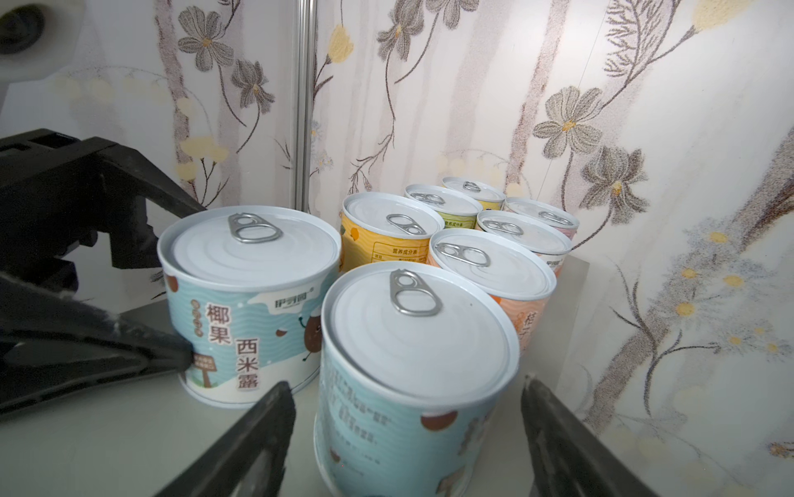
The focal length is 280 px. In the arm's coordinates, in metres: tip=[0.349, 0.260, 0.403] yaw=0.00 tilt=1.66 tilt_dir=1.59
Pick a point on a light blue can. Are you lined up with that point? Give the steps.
Light blue can: at (420, 340)
Going straight down, the gripper lands at: (404, 398)
Offset right in the picture: about 0.003 m
Offset up in the picture: about 0.011 m
Picture right, in the arm's axes = (cos(yaw), sin(yaw)) = (cos(0.00), sin(0.00)) = (1.000, 0.000)
Picture up, in the arm's axes = (-sin(yaw), cos(yaw)) = (0.000, 1.000)
Move = offset right * picture right + offset up * picture up = 0.003 * (1.000, 0.000) + 0.011 * (0.000, 1.000) = (0.003, 0.011) m
New position = tip + move = (0.349, 0.260) + (0.003, 0.011) = (0.352, 0.271) m
Distance to move = sqrt(0.003^2 + 0.011^2) = 0.011 m
Lined up (within 0.02 m)? 0.011 < 0.02, so yes
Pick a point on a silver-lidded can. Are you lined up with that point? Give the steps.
Silver-lidded can: at (514, 226)
Going straight down, the gripper lands at: (404, 398)
Offset right in the picture: about 0.090 m
Offset up in the picture: about 0.152 m
Picture right, in the arm's axes = (cos(yaw), sin(yaw)) = (cos(0.00), sin(0.00)) = (1.000, 0.000)
Picture up, in the arm's axes = (-sin(yaw), cos(yaw)) = (0.000, 1.000)
Move = offset right * picture right + offset up * picture up = 0.090 * (1.000, 0.000) + 0.152 * (0.000, 1.000) = (0.090, 0.152) m
New position = tip + move = (0.349, 0.260) + (0.090, 0.152) = (0.439, 0.412) m
Distance to move = sqrt(0.090^2 + 0.152^2) = 0.177 m
Lined up (within 0.02 m)? 0.177 >= 0.02, so no
